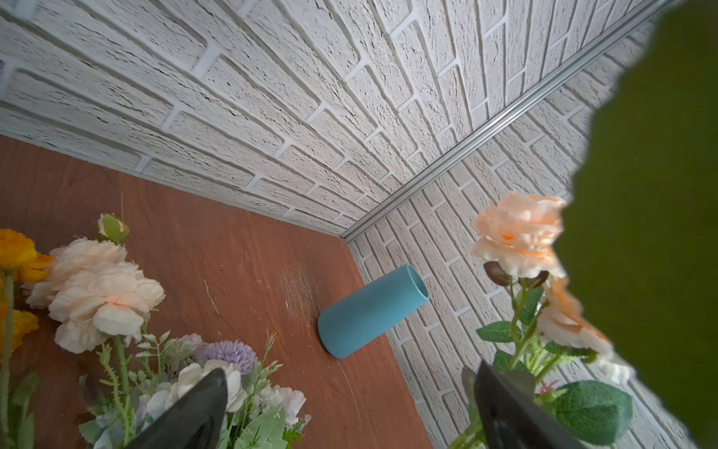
Placing cropped thumbnails of the white bloom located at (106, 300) and the teal cylinder vase side by side in their original left-to-right order, which would be at the left end, the white bloom or the teal cylinder vase? the white bloom
In the camera image, which way should you not move to go from the teal cylinder vase toward the white bloom, left or right? right
Suppose a depth sensor's output is colored so far things are bright and near things are dark. Which of the teal cylinder vase or the white bloom shows up darker? the white bloom
Would `dist(the white bloom) < dist(the teal cylinder vase)` evaluate to true, with dist measured from the camera? yes
